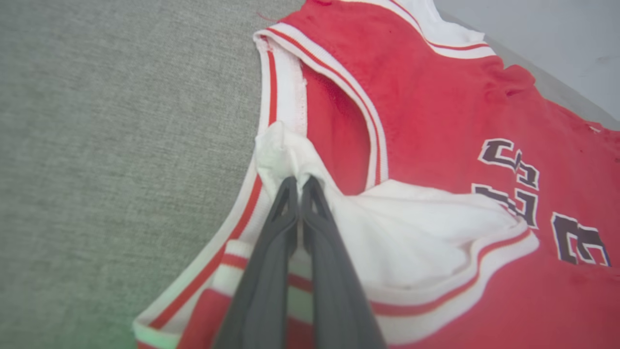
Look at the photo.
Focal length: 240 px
1. please estimate depth for the point at (366, 105)
about 13.1 cm
2. please estimate depth for the point at (46, 134)
about 8.4 cm
3. please estimate depth for the point at (156, 198)
about 8.9 cm
4. please estimate depth for the point at (86, 312)
about 7.1 cm
5. please estimate depth for the point at (146, 238)
about 8.3 cm
6. please estimate depth for the point at (283, 122)
about 11.8 cm
7. How far is the point at (366, 105) to the point at (240, 195)?
about 8.2 cm
8. Quick one: depth of the point at (240, 195)?
about 10.0 cm
